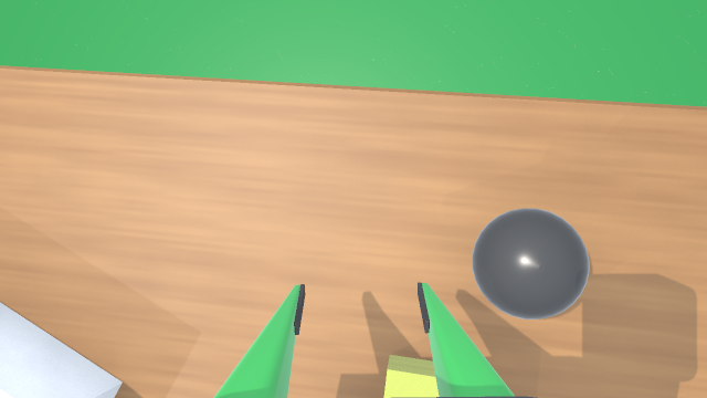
How far into the scene is the ball at pixel (530, 263), counting from the camera? Reply in plain English.
Answer: In this image, the depth of the ball at pixel (530, 263) is roughly 0.176 m.
If you measured straight from the ball at pixel (530, 263) to pixel (271, 286) with a ruler, what would you get? Reply in plain English.
Answer: The vector from the ball at pixel (530, 263) to pixel (271, 286) has a length of 0.114 m.
I'd like the distance from the camera to pixel (207, 239). Reply in plain English.
Answer: The distance from the camera to pixel (207, 239) comes out to 0.234 m.
Can you measure pixel (679, 200) to pixel (198, 133)? Reply in plain English.
Answer: The distance separating pixel (679, 200) and pixel (198, 133) is roughly 0.213 m.
Which of pixel (658, 46) and pixel (454, 143) is at the front, depth-wise? Reply in plain English.
Answer: For pixel (658, 46) versus pixel (454, 143), closer to the camera is pixel (454, 143).
